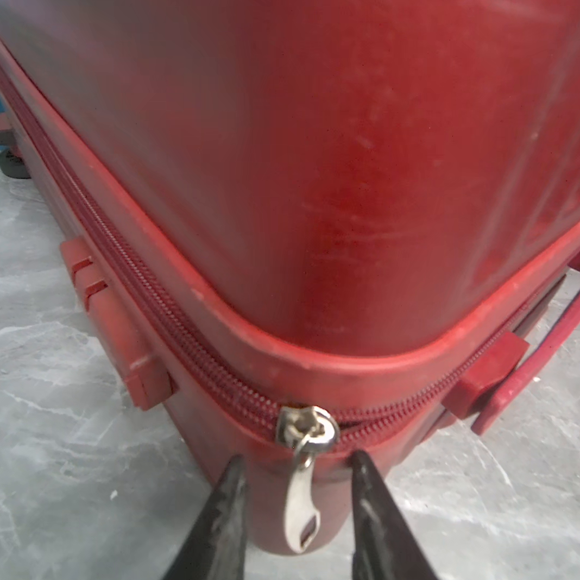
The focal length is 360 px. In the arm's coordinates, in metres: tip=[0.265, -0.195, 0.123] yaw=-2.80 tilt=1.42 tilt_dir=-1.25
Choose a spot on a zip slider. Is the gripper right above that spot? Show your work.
Zip slider: pixel (306, 430)
Where the gripper would land: (301, 474)
Gap right in the image ≈ -0.002 m
Gap up in the image ≈ -0.002 m
Image right, in the arm's axes = (cos(yaw), sin(yaw)) = (cos(-2.80), sin(-2.80)) = (-0.942, -0.335)
Image up, in the arm's axes = (-sin(yaw), cos(yaw)) = (0.335, -0.942)
Move = gap right · image right + gap up · image up = -0.002 · (-0.942, -0.335) + (-0.002) · (0.335, -0.942) = (0.001, 0.003) m
Goal = tip + move = (0.265, -0.195) + (0.001, 0.003) = (0.266, -0.192) m
Length of the move = √(0.001² + 0.003²) = 0.003 m
Lined up (within 0.02 m)? 0.003 < 0.02, so yes
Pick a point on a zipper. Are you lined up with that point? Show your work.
Zipper: pixel (248, 405)
Where the gripper would land: (301, 474)
Gap right in the image ≈ -0.015 m
Gap up in the image ≈ 0.004 m
Image right, in the arm's axes = (cos(yaw), sin(yaw)) = (cos(-2.80), sin(-2.80)) = (-0.942, -0.335)
Image up, in the arm's axes = (-sin(yaw), cos(yaw)) = (0.335, -0.942)
Move = gap right · image right + gap up · image up = -0.015 · (-0.942, -0.335) + 0.004 · (0.335, -0.942) = (0.015, 0.001) m
Goal = tip + move = (0.265, -0.195) + (0.015, 0.001) = (0.280, -0.194) m
Length of the move = √(0.015² + 0.001²) = 0.015 m
Lined up (within 0.02 m)? 0.015 < 0.02, so yes
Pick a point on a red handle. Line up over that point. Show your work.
Red handle: pixel (523, 374)
Where the gripper would land: (301, 474)
Gap right in the image ≈ 0.081 m
Gap up in the image ≈ 0.037 m
Image right, in the arm's axes = (cos(yaw), sin(yaw)) = (cos(-2.80), sin(-2.80)) = (-0.942, -0.335)
Image up, in the arm's axes = (-sin(yaw), cos(yaw)) = (0.335, -0.942)
Move = gap right · image right + gap up · image up = 0.081 · (-0.942, -0.335) + 0.037 · (0.335, -0.942) = (-0.064, -0.062) m
Goal = tip + move = (0.265, -0.195) + (-0.064, -0.062) = (0.201, -0.257) m
Length of the move = √((-0.064)² + (-0.062)²) = 0.089 m
Already lined up (within 0.02 m)? 0.089 ≥ 0.02, so no
